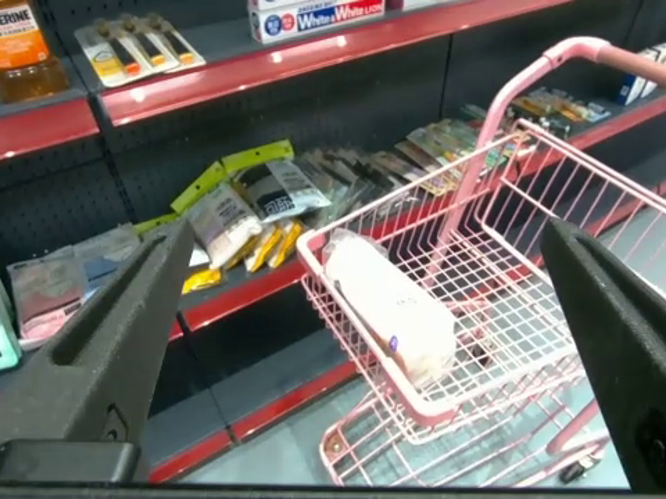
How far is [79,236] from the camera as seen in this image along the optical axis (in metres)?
0.96

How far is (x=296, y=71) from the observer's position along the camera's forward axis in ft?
2.14

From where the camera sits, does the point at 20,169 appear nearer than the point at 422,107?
Yes

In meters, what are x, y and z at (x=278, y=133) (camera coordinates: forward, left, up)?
(1.066, 0.130, 0.272)

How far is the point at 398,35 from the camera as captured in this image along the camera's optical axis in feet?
2.35

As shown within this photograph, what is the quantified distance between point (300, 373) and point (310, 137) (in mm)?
597

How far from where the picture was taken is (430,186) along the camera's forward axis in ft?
3.42

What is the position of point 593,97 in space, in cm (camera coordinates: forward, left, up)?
(134.5, -76.8, 44.9)

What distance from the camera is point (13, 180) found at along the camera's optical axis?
828mm

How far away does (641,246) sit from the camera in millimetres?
1768

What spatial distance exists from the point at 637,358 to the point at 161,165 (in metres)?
0.99

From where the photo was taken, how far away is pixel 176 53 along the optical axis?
60.1cm

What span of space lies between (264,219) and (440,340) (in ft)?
1.59

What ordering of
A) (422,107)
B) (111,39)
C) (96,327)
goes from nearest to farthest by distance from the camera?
(96,327) < (111,39) < (422,107)

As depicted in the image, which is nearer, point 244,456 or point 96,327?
point 96,327

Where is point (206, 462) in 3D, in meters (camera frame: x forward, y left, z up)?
(1.140, 0.321, -0.538)

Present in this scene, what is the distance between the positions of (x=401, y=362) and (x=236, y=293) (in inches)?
18.05

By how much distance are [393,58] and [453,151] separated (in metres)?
0.27

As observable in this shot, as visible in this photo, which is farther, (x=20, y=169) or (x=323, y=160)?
(x=323, y=160)

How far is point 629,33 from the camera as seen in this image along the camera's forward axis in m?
1.55

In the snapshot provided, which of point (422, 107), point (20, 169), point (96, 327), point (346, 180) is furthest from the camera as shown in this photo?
point (422, 107)

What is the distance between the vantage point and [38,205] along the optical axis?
2.876 feet

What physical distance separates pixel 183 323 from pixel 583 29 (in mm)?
1457
